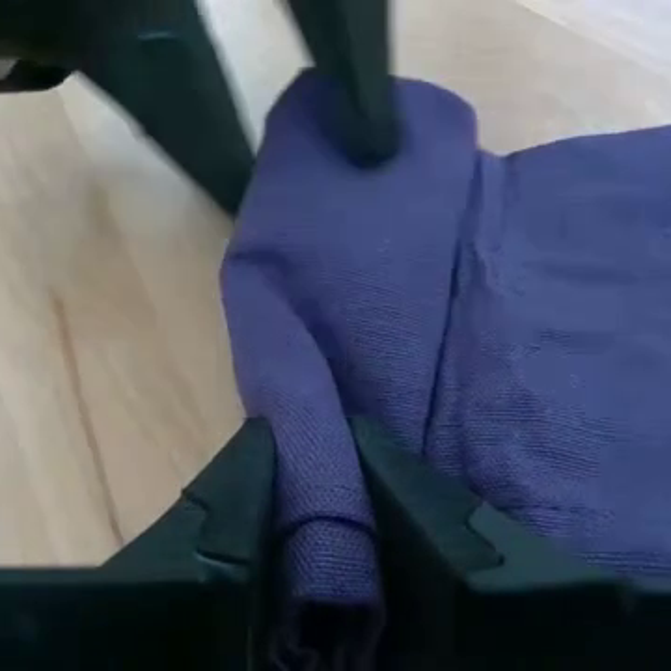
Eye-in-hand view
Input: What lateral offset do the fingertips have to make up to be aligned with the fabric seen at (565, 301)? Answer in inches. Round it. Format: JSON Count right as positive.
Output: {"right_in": 2}
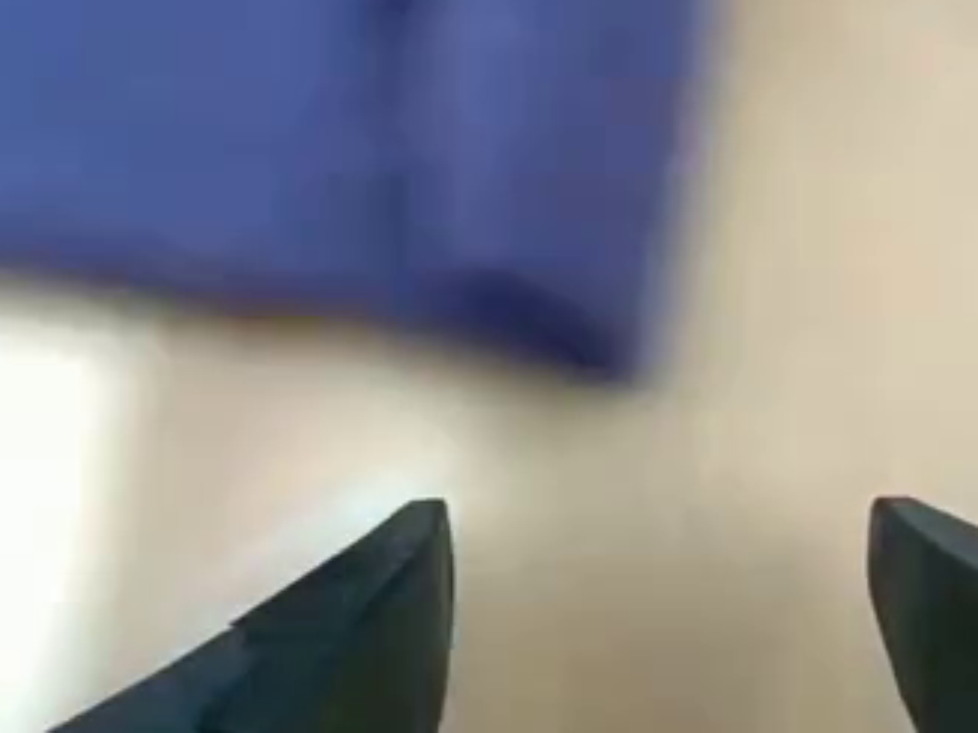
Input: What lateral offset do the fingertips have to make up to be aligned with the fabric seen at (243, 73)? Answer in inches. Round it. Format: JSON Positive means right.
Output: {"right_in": -2}
